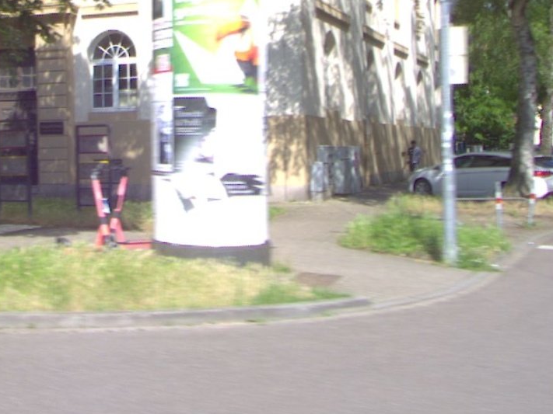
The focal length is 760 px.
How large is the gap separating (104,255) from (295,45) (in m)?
13.6

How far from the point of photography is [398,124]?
3388cm

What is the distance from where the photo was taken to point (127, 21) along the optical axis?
21.9 metres

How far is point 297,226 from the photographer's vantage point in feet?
52.9

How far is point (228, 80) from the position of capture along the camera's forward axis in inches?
347

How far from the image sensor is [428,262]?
1112cm

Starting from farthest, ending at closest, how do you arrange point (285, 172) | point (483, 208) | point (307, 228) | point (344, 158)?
point (344, 158) → point (285, 172) → point (483, 208) → point (307, 228)

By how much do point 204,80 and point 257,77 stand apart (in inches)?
26.4

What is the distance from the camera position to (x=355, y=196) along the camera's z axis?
24.0m

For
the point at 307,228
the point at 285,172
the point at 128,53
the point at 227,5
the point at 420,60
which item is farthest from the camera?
the point at 420,60

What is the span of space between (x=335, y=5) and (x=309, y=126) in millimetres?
5354

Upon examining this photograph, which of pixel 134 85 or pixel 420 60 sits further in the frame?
pixel 420 60

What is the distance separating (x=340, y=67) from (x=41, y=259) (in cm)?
1862

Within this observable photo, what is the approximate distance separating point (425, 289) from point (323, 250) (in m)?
3.13

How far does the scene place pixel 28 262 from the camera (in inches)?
308

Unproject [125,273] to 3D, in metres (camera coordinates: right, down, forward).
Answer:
(-1.45, 0.62, 7.33)

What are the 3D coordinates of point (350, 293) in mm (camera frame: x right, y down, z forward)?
(732, 848, 8276)

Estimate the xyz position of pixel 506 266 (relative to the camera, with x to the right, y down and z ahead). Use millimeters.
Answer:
(3014, 745, 11095)

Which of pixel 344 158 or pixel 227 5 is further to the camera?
pixel 344 158

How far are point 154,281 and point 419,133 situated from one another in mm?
30915

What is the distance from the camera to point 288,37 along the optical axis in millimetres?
20949

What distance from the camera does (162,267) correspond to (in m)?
7.46
